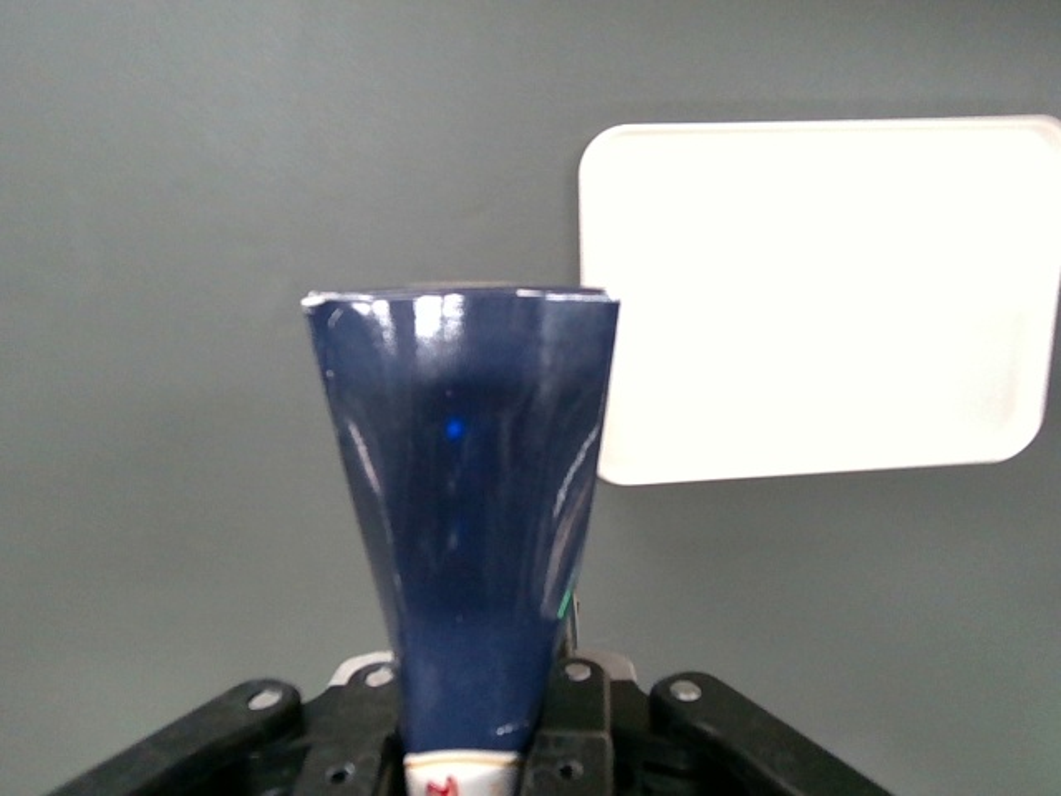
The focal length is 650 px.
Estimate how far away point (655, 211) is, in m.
0.449
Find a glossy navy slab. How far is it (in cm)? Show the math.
Location: (466, 390)
Opposite edges: (460, 289), (467, 748)
Size in the image = sqrt((467 - 460)^2 + (748 - 289)^2) = 459 px
Physical size ≈ 6.5 cm
Distance from the camera = focal length * physical size / size in the image = 650 * 6.5 / 459 = 9.2 cm
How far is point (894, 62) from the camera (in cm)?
43.9
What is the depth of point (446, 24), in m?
0.422
